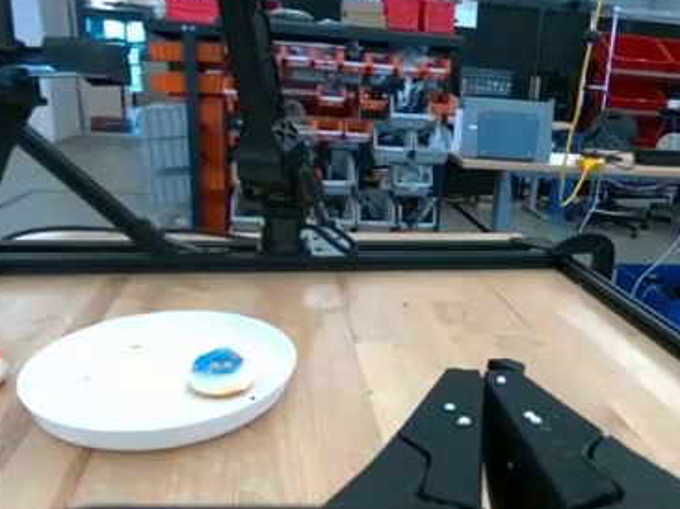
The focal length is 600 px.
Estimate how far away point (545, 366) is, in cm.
52.8
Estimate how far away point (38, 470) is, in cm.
35.8
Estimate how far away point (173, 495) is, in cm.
34.5
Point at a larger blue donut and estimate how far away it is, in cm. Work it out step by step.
Position in the image: (222, 361)
Endpoints: (194, 362), (242, 362)
Apparent span = 242 - 194 = 48 px
Real span ≈ 3.7 cm
Depth = focal length · real span / apparent span = 600 · 3.7 / 48 = 46.2 cm
